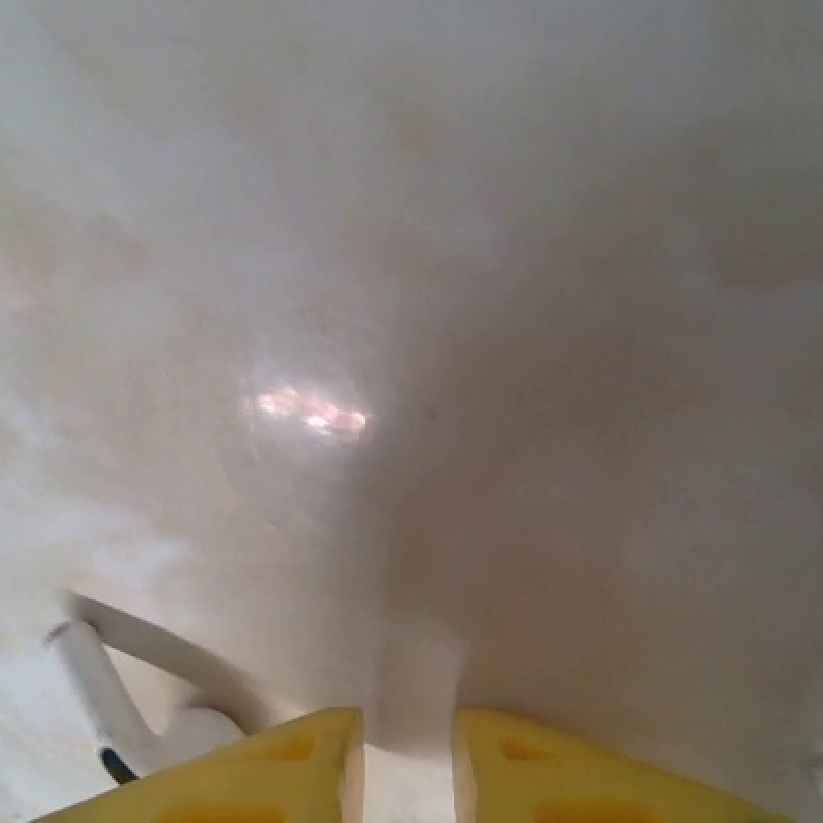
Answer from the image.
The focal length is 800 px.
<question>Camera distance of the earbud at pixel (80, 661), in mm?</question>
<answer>101 millimeters.</answer>
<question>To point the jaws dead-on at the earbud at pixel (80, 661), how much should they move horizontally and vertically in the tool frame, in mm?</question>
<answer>Jog 42 millimeters to the left and 4 millimeters up.</answer>
